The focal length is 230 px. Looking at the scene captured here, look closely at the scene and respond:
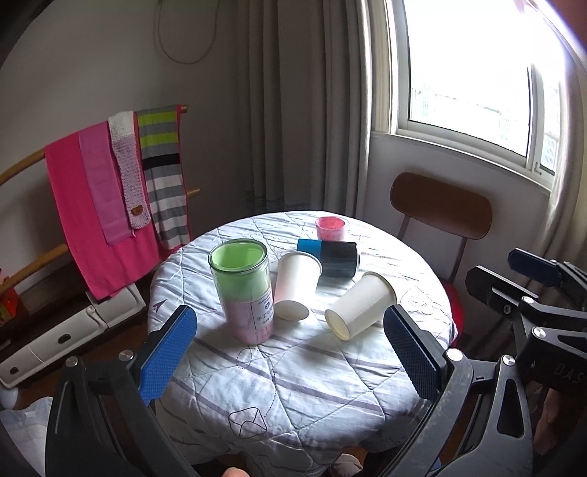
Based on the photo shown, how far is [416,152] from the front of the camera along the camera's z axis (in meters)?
0.78

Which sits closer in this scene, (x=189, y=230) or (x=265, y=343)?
(x=265, y=343)

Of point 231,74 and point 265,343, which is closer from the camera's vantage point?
point 265,343

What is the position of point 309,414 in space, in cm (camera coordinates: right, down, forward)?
(2.3, 19.0, 19.7)

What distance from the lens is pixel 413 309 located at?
319mm

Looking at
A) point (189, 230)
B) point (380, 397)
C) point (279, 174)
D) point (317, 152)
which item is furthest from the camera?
point (279, 174)

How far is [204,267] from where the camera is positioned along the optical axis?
429 millimetres

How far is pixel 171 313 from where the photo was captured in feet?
1.06

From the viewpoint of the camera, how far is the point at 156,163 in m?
0.89

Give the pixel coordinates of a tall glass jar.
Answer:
(243, 289)

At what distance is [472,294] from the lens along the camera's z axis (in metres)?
0.10

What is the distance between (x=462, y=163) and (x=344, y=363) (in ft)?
2.85

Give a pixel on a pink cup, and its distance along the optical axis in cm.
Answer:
(330, 228), 45.8 cm

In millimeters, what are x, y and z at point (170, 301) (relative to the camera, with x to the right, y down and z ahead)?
(-205, 102, 347)

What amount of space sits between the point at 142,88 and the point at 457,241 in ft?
5.83

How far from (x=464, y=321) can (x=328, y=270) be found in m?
0.95

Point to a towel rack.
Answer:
(38, 264)

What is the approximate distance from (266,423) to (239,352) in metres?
0.11

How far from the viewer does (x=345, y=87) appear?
0.77 meters

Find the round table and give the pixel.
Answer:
(293, 396)

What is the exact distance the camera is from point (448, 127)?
0.75 metres

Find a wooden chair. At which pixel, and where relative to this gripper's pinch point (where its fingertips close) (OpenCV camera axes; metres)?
[440, 212], offset (0.588, -0.148, 0.598)
